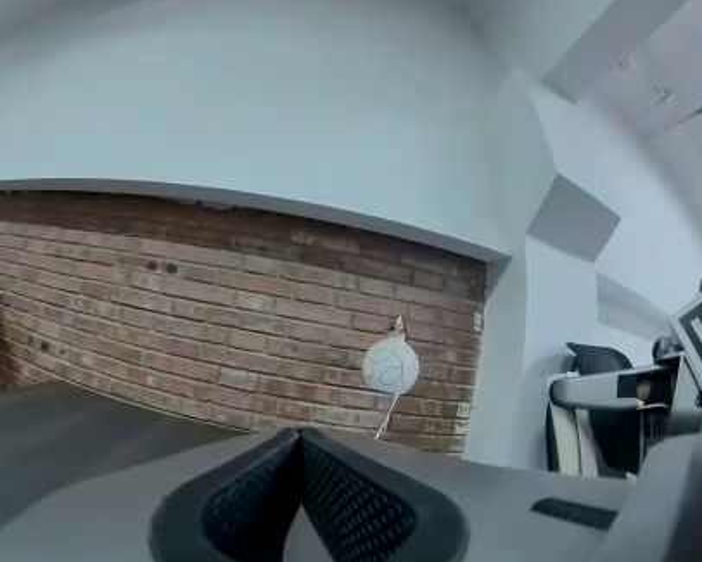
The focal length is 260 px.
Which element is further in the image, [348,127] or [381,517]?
[348,127]

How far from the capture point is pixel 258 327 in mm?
726

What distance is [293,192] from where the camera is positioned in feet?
2.257

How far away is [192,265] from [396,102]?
0.888 meters

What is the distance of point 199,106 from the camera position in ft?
2.224

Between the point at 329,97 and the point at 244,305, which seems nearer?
the point at 244,305

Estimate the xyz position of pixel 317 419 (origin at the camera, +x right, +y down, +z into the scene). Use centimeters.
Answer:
(-9.0, 41.4, 71.4)

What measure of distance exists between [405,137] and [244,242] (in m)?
0.625

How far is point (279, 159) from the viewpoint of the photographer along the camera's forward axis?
0.699 metres

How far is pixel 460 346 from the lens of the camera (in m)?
0.875

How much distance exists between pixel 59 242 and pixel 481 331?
5.183 ft

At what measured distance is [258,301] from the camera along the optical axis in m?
0.741

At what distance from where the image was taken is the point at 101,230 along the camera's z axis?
0.647 metres

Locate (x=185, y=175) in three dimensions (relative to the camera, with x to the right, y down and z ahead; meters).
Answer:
(-0.454, -0.312, 0.625)

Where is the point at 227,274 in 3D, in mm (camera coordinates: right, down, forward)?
(-372, -25, 733)

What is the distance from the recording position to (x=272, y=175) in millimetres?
684

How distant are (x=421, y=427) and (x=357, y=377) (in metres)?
0.285

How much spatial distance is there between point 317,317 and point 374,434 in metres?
0.414

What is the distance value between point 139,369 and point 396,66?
143.5cm

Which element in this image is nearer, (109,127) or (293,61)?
(109,127)

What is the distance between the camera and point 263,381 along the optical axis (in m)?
0.698

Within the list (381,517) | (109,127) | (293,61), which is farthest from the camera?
(293,61)

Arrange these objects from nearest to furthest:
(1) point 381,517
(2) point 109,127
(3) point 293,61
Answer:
(1) point 381,517 < (2) point 109,127 < (3) point 293,61
